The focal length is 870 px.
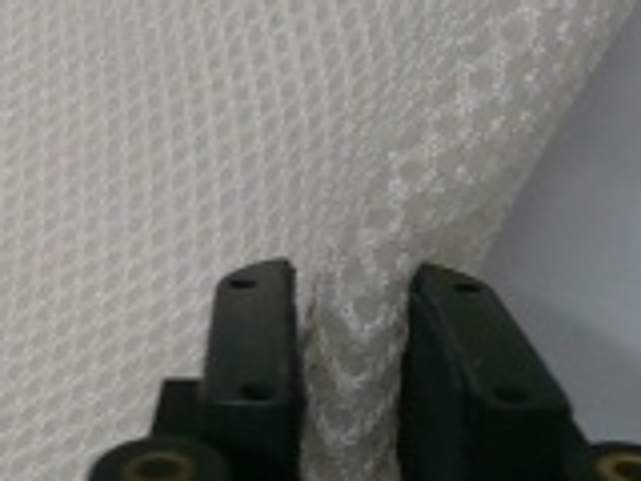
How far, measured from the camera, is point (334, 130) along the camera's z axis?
0.140 meters

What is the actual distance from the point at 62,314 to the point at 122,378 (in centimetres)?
2.0

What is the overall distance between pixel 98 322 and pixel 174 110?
0.040 meters

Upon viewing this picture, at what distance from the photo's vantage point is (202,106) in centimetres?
15.3

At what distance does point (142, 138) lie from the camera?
0.521 ft

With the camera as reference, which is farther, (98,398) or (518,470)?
(98,398)

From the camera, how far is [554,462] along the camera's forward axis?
7.3cm

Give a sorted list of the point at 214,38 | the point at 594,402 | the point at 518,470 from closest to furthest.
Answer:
the point at 518,470 → the point at 594,402 → the point at 214,38

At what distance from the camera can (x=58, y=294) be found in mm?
154

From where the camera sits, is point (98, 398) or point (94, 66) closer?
point (98, 398)

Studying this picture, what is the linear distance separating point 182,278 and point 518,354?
7.5 cm

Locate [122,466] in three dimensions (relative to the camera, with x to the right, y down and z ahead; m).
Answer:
(-0.017, 0.019, 0.071)

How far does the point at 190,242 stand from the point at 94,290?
0.067 feet

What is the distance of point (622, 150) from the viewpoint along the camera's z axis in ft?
0.451

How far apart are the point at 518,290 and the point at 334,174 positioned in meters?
0.034

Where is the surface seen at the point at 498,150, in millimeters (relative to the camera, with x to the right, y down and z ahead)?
(20, -10, 102)

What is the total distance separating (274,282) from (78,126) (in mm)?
79

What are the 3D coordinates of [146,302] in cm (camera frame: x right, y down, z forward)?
(-2.9, 1.0, 14.4)

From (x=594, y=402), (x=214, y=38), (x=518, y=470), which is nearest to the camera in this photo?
(x=518, y=470)

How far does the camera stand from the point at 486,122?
0.101m

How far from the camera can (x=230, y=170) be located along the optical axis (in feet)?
0.480

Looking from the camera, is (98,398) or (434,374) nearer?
(434,374)

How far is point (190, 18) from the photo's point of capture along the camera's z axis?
16.1 cm
